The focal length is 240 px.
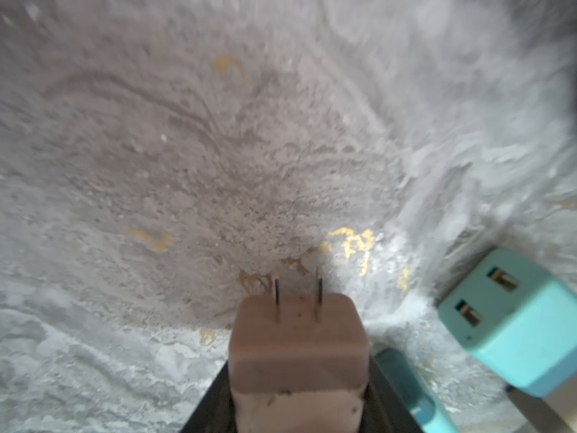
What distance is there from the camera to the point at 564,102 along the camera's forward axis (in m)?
0.081

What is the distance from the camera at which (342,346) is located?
0.068 m

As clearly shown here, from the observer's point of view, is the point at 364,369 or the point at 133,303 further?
the point at 133,303

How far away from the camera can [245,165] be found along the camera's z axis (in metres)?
0.084

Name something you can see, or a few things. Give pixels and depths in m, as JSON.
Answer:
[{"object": "pink held plug", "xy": [297, 348], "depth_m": 0.067}]

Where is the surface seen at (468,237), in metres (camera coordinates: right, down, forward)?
(0.075, 0.008, 0.097)

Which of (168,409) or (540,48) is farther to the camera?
(168,409)

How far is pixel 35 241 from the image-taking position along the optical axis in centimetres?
8.9

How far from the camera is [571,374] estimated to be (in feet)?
0.289

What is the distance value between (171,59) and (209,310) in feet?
0.279

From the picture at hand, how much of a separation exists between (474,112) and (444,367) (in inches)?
4.60

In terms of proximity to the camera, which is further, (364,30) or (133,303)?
(133,303)

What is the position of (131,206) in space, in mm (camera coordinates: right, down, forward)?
(-54, -3, 87)

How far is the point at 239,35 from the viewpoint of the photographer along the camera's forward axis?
0.235 feet

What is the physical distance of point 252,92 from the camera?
3.01 inches

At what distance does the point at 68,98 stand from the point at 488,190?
0.478 ft

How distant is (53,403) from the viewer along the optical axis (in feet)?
0.379

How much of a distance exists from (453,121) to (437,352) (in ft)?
0.342
